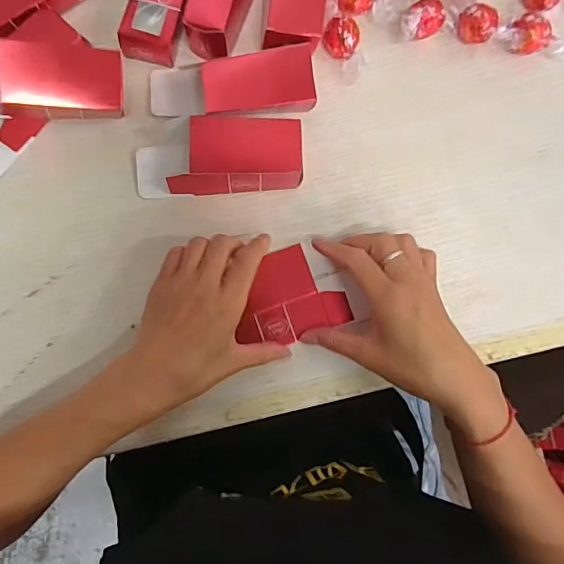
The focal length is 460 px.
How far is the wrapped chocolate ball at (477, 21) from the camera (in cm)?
38.4
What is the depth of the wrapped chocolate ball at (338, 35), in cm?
38.4
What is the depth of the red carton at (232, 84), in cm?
38.1
